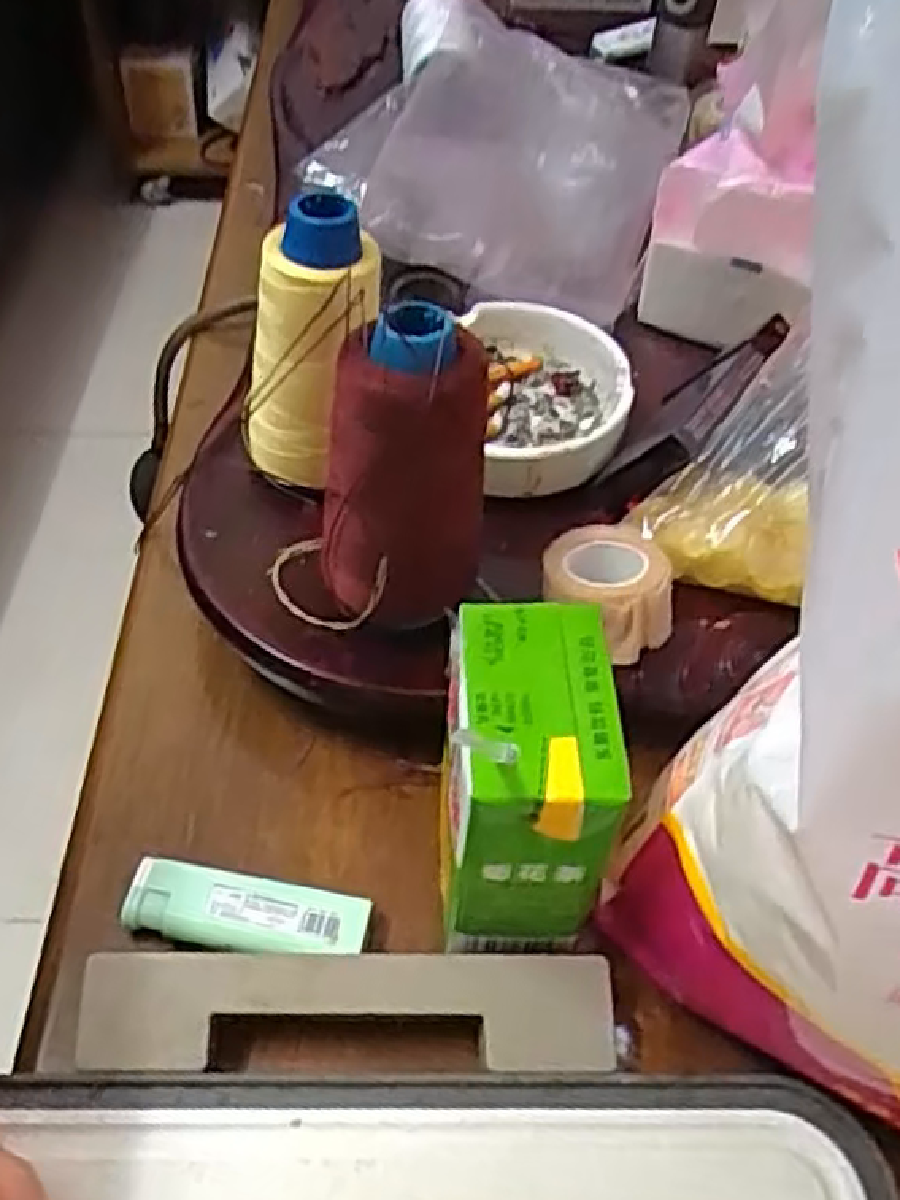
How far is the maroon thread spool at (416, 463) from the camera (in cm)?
35.2
